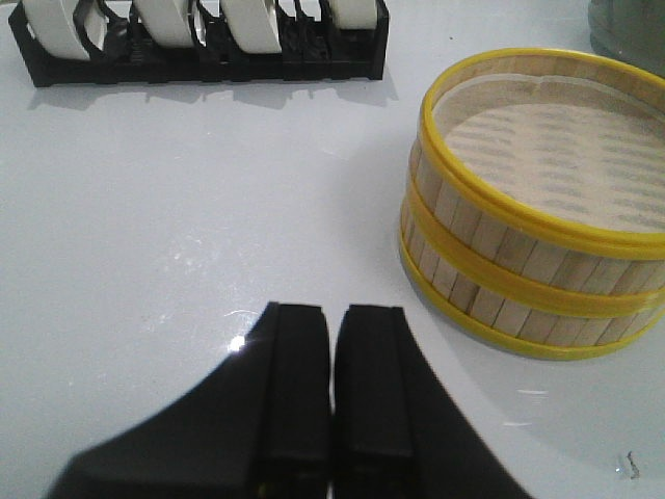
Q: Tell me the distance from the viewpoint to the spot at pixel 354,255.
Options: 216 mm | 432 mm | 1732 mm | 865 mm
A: 432 mm
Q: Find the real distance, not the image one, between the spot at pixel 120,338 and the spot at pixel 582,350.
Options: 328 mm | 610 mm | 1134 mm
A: 328 mm
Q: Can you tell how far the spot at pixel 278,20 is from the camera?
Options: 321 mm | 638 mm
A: 638 mm
